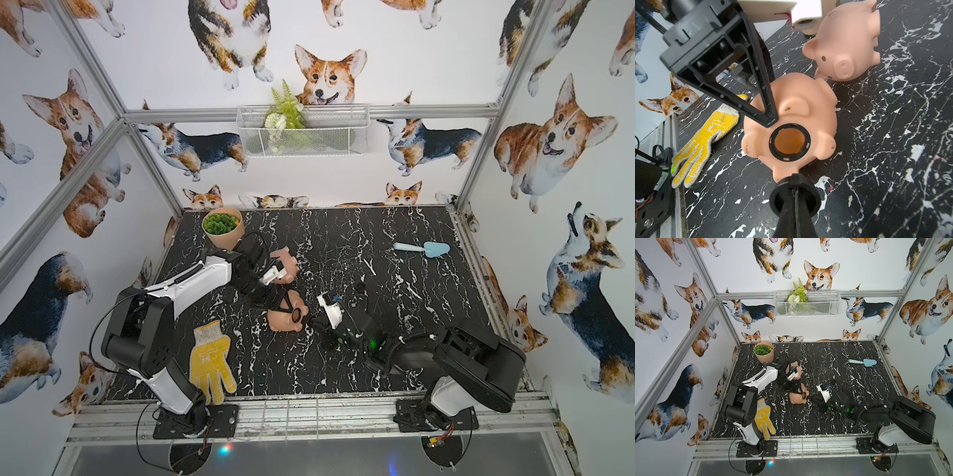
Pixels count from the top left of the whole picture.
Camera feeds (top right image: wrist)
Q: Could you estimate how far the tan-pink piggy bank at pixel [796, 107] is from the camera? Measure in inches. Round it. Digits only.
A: 5
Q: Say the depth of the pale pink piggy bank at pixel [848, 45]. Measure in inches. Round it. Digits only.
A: 7
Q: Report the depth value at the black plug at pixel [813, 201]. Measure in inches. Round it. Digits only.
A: 3
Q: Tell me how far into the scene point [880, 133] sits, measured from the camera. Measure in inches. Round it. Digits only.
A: 7
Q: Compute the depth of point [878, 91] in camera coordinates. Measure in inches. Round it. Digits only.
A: 8
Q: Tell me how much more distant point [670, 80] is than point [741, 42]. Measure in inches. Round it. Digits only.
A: 16
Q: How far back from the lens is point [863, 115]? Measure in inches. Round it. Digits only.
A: 8
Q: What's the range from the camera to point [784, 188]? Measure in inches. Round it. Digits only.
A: 3
